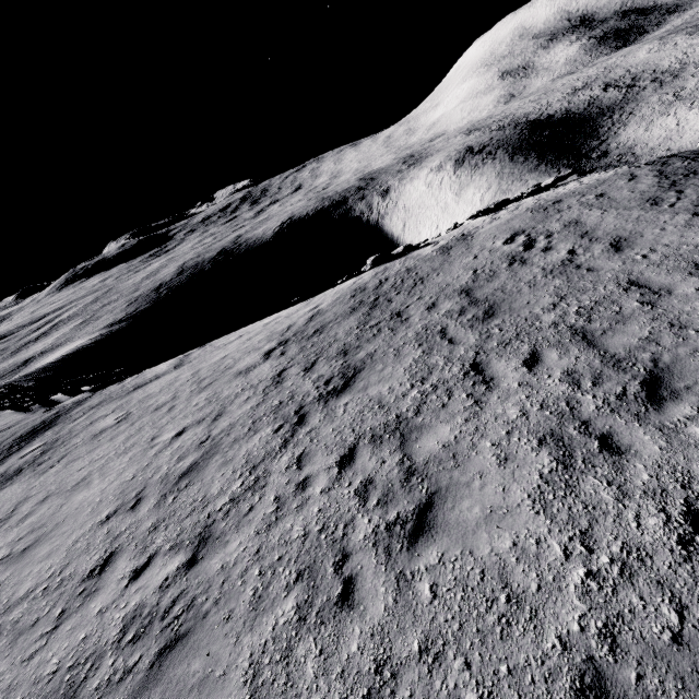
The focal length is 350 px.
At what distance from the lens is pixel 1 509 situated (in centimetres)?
1009

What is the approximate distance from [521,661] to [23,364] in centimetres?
10349

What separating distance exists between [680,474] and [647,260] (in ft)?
20.7

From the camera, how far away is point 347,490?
5961mm

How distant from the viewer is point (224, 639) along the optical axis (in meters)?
4.67

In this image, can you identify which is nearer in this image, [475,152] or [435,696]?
[435,696]

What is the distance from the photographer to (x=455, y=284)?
11.3 m

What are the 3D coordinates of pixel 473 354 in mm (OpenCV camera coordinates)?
(2778, 110, 7832)

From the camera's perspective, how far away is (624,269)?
8422 millimetres

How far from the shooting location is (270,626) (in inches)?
181

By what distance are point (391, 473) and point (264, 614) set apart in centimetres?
266

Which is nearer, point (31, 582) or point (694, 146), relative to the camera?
point (31, 582)

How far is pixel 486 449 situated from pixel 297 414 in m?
4.47

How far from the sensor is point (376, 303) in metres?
12.6

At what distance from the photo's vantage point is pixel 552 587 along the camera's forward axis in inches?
150

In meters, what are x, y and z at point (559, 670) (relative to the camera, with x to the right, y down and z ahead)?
(1.97, 3.01, 3.28)

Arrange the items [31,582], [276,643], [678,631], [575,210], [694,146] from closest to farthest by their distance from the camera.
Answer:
[678,631], [276,643], [31,582], [575,210], [694,146]

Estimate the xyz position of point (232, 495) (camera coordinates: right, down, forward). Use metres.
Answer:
(-2.33, 2.90, 6.95)

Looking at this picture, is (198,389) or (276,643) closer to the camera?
(276,643)

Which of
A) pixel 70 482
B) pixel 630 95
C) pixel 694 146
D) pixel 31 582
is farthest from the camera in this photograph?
pixel 630 95

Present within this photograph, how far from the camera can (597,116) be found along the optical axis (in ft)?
225

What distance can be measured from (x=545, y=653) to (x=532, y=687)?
1.04 feet

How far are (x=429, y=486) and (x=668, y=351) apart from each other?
466 centimetres
